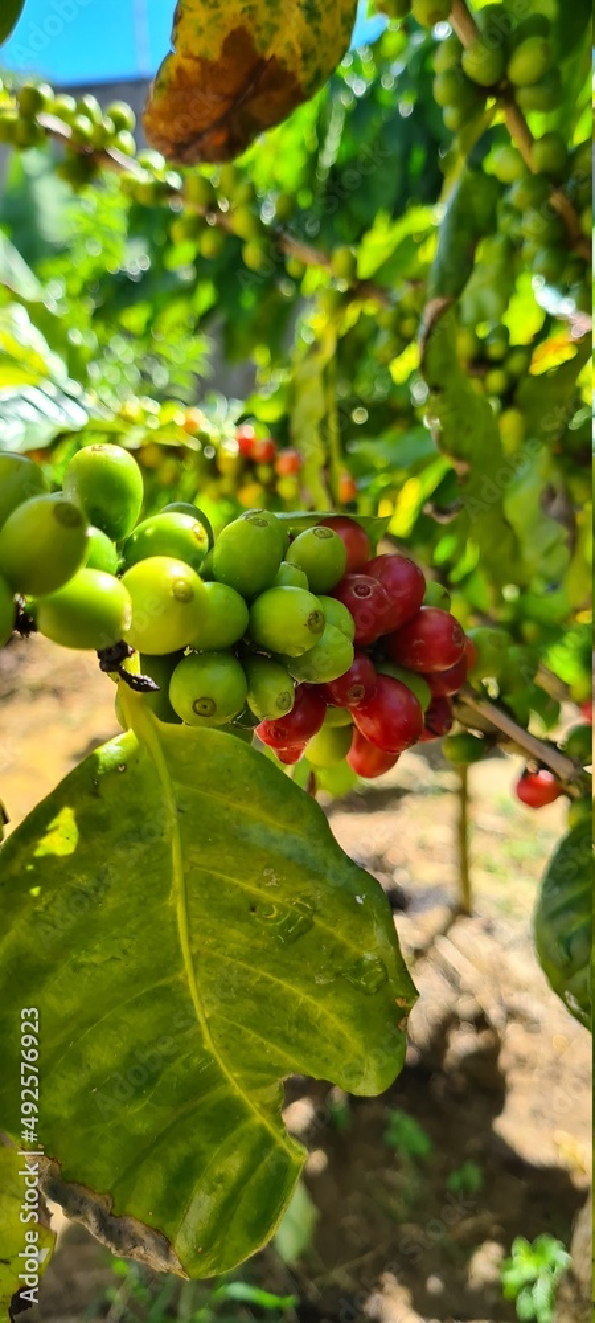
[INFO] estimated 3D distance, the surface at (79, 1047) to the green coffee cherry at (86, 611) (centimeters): 9
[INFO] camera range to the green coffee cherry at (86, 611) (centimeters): 19
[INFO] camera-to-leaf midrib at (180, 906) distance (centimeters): 23
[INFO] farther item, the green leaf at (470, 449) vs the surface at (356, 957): green leaf at (470, 449)
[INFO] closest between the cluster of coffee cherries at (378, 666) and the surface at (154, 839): surface at (154, 839)
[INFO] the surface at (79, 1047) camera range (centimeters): 23
